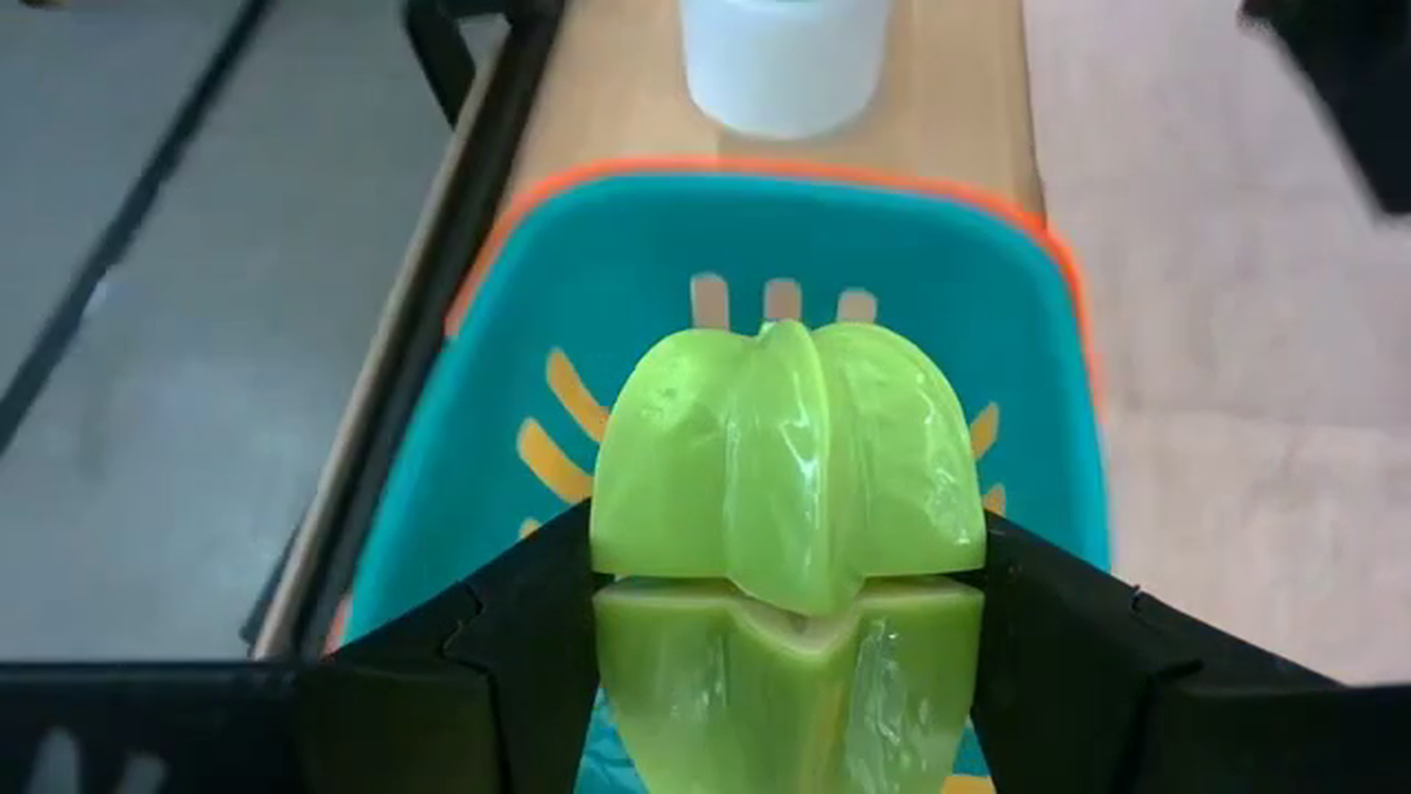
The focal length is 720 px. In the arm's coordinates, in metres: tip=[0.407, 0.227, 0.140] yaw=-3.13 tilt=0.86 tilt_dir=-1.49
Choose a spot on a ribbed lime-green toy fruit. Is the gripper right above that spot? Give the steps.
Ribbed lime-green toy fruit: at (788, 530)
Spot straight below the gripper: (777, 528)
Gap right in the image: about 0.001 m
Gap up in the image: about -0.010 m
Image right, in the arm's axes = (cos(yaw), sin(yaw)) = (cos(-3.13), sin(-3.13)) = (-1.000, -0.012)
Image up, in the arm's axes = (-sin(yaw), cos(yaw)) = (0.012, -1.000)
Move = gap right * image right + gap up * image up = 0.001 * (-1.000, -0.012) + (-0.010) * (0.012, -1.000) = (-0.001, 0.010) m
Goal = tip + move = (0.407, 0.227) + (-0.001, 0.010) = (0.406, 0.237) m
Distance to move = sqrt((-0.001)^2 + 0.010^2) = 0.010 m
Lined up (within 0.02 m)? 0.010 < 0.02, so yes
